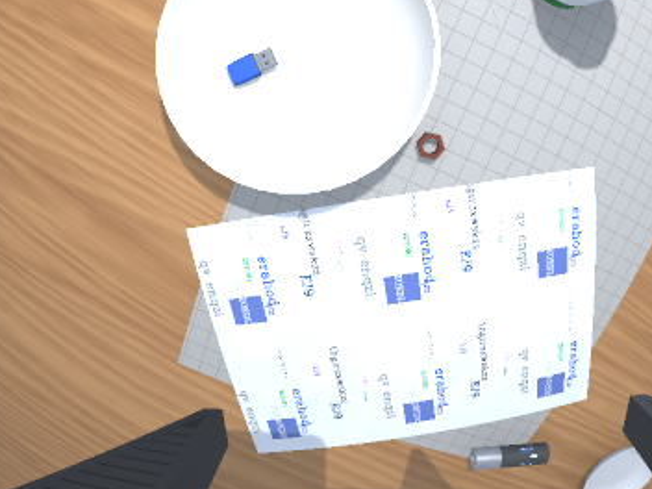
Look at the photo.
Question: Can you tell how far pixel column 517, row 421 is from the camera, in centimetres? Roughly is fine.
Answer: 38

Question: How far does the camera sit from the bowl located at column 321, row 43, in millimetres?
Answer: 284

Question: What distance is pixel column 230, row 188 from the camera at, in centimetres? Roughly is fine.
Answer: 32

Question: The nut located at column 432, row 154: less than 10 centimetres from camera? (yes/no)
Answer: No

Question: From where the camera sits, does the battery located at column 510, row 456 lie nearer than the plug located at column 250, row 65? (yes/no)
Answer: No

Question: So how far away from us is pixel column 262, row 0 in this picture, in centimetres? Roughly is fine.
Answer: 28

